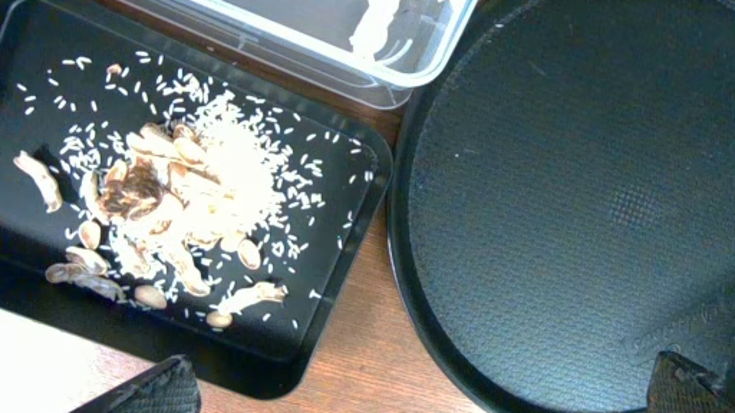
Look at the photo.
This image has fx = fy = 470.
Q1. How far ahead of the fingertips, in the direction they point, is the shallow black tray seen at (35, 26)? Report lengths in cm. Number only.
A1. 24.0

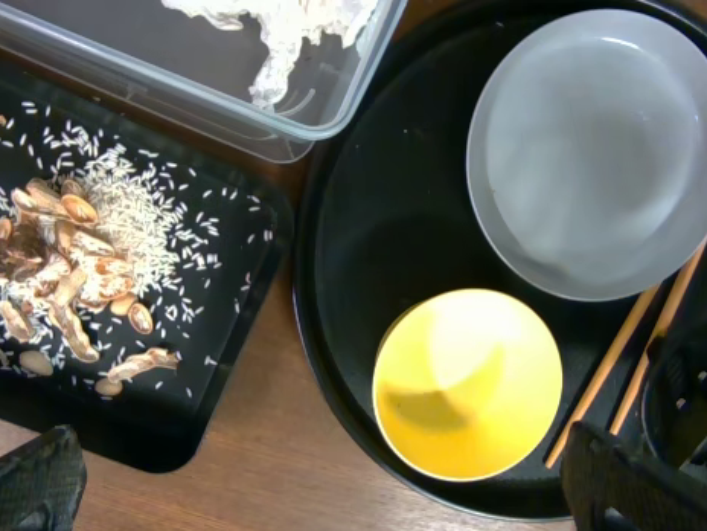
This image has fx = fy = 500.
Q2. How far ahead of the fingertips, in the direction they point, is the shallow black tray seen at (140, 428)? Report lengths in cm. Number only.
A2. 17.6

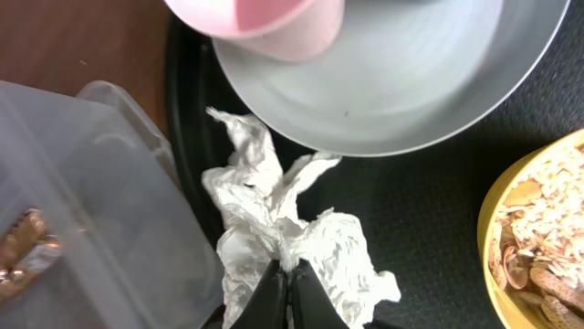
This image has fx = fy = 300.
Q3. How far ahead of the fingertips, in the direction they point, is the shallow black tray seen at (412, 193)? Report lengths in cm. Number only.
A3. 8.3

